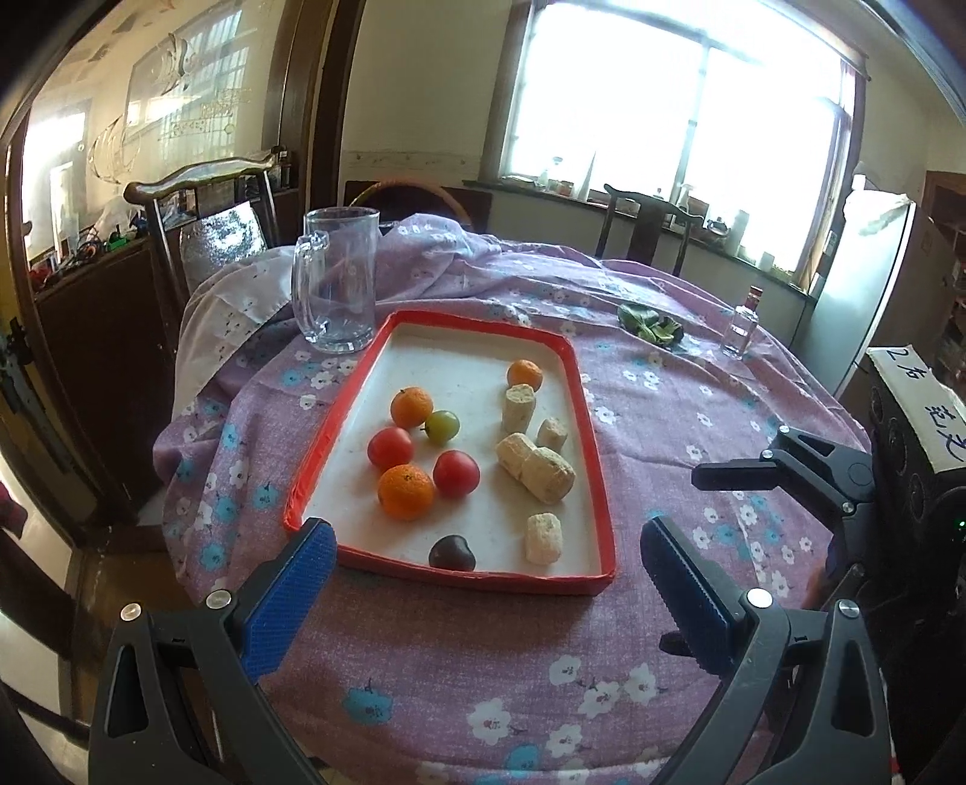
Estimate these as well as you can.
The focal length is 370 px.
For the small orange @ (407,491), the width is 3.6 cm.
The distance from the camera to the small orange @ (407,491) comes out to 22.5 cm.
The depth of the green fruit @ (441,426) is 29.3 cm.
